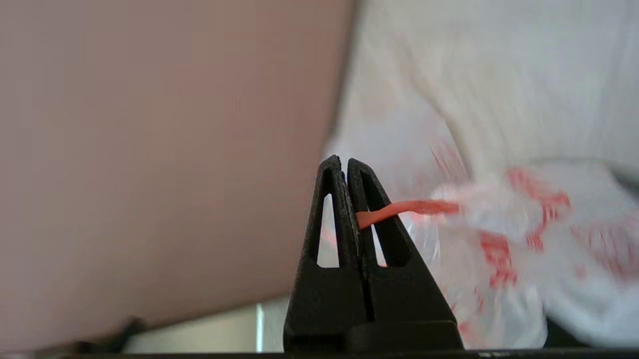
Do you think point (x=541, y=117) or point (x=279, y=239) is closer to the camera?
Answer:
point (x=541, y=117)
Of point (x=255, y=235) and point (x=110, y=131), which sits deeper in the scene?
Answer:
point (x=255, y=235)
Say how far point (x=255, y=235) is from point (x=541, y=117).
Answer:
71.5 centimetres
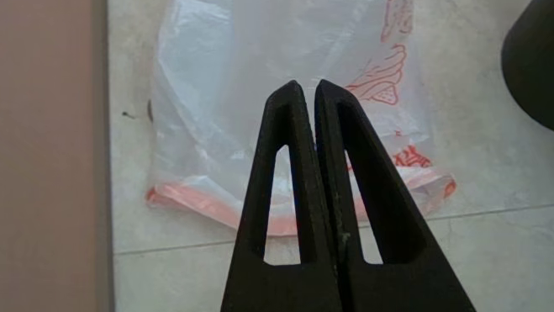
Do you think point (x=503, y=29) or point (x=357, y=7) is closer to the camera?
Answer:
point (x=357, y=7)
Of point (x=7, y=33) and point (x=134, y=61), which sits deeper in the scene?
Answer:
point (x=134, y=61)
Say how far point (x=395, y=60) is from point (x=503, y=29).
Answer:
20.9 centimetres
